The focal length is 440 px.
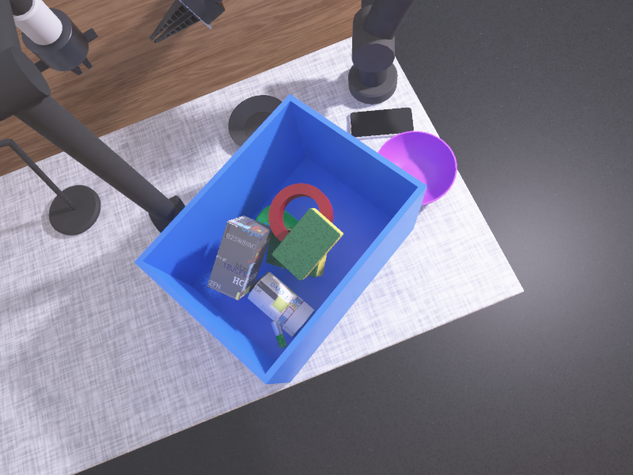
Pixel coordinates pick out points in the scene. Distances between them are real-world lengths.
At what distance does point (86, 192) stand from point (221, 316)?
45.4 centimetres

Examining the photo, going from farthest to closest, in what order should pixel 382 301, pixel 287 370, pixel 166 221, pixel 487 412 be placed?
pixel 487 412 > pixel 382 301 > pixel 166 221 > pixel 287 370

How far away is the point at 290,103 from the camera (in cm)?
80.0

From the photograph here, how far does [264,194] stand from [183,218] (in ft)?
0.770

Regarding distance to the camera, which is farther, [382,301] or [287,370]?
[382,301]

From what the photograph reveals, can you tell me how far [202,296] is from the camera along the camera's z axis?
0.916 m

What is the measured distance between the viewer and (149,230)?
99.1 centimetres

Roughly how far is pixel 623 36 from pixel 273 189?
6.321 feet

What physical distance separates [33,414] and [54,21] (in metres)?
0.747

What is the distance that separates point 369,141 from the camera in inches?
39.25

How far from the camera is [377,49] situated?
862mm

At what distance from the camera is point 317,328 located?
2.364 ft

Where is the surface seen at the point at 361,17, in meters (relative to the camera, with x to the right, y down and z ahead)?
(0.091, -0.437, 0.877)

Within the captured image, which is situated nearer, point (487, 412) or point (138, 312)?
point (138, 312)

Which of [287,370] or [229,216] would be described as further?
[229,216]

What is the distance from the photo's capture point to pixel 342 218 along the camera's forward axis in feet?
3.104

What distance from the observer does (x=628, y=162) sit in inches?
70.09

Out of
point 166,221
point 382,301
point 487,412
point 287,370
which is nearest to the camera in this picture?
point 287,370

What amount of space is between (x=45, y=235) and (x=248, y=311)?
52.1 centimetres

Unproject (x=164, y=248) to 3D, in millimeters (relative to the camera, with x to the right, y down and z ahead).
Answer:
(-262, 18, 762)

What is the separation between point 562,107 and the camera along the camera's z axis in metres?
1.885

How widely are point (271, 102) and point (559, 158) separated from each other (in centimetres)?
135.6

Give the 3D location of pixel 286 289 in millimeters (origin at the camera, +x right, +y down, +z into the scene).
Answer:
(-56, 98, 835)
